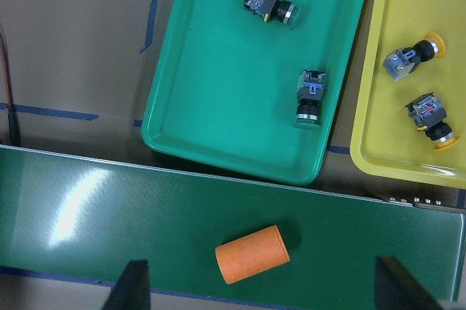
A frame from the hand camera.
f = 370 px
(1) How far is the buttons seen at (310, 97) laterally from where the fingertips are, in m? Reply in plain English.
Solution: To line the gripper up with the buttons seen at (310, 97), it needs to move 0.091 metres to the right.
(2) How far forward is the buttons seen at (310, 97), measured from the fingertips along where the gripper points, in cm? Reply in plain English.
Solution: Looking down the gripper's axis, the fingertips are behind the buttons seen at (310, 97) by 34.1 centimetres.
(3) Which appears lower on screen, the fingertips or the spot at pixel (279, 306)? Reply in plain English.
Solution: The spot at pixel (279, 306) is lower in the image.
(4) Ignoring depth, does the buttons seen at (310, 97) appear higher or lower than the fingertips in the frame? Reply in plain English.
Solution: The buttons seen at (310, 97) is higher in the frame.
